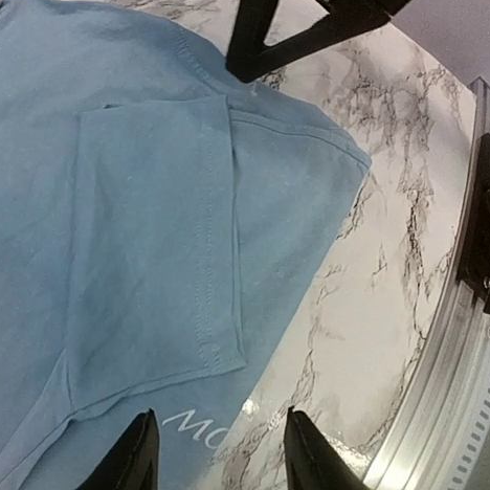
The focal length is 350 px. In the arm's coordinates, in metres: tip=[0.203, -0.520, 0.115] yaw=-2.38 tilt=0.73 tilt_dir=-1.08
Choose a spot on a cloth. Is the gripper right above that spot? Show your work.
Cloth: pixel (110, 217)
Where the gripper would land: (181, 386)
Gap right in the image ~ -0.043 m
Gap up in the image ~ 0.099 m
Image right, in the arm's axes = (cos(yaw), sin(yaw)) = (cos(-2.38), sin(-2.38)) = (-0.724, -0.690)
Image up, in the arm's axes = (-sin(yaw), cos(yaw)) = (0.690, -0.724)
Move = gap right * image right + gap up * image up = -0.043 * (-0.724, -0.690) + 0.099 * (0.690, -0.724) = (0.099, -0.042) m
Goal = tip + move = (0.203, -0.520) + (0.099, -0.042) = (0.302, -0.562) m
Length of the move = sqrt(0.099**2 + (-0.042)**2) = 0.108 m
Lined up (within 0.02 m)? 0.108 >= 0.02, so no
